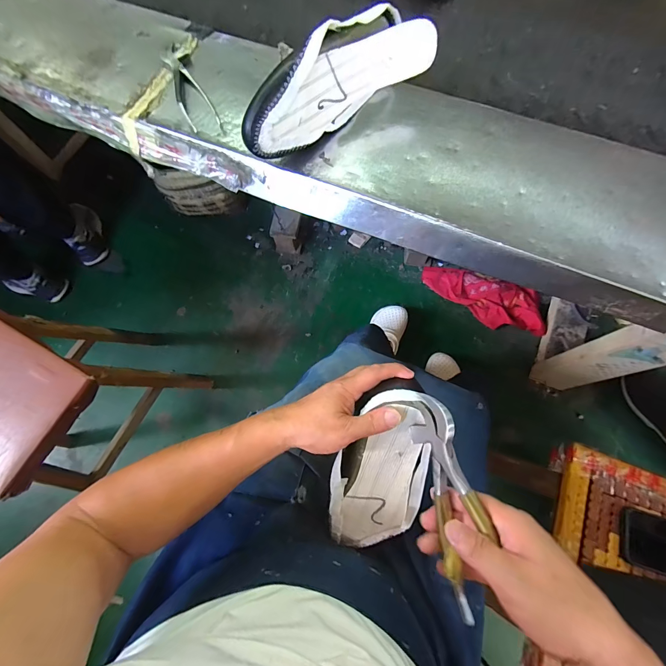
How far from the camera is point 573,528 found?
51.7 cm

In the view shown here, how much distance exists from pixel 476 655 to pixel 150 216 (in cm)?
149.1

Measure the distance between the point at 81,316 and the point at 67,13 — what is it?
3.152ft

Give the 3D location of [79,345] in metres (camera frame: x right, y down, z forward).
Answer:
(-0.678, 0.033, 0.872)

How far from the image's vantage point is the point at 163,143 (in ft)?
1.676

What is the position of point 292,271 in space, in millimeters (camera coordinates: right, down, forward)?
(-150, -229, 1208)

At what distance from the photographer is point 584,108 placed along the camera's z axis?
52.2cm

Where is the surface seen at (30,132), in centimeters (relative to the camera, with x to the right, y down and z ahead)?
(-111.4, -73.8, 120.1)

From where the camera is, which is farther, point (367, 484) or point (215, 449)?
point (367, 484)

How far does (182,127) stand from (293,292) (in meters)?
0.707

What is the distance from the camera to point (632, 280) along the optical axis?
38.5cm

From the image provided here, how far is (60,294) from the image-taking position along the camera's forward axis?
3.824 ft

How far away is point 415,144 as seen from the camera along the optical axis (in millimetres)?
464

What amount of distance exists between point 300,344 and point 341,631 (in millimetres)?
873

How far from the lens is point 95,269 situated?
4.013ft

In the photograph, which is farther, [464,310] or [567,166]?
[464,310]

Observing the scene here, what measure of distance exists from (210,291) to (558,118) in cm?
114.2

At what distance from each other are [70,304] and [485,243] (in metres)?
1.409

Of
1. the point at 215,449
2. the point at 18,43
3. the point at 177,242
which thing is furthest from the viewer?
the point at 177,242

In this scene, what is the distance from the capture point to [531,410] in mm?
1061

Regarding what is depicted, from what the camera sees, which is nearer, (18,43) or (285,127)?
(285,127)

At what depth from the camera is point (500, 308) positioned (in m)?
1.096

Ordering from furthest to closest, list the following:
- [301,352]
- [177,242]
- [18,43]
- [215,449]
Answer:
1. [177,242]
2. [301,352]
3. [18,43]
4. [215,449]
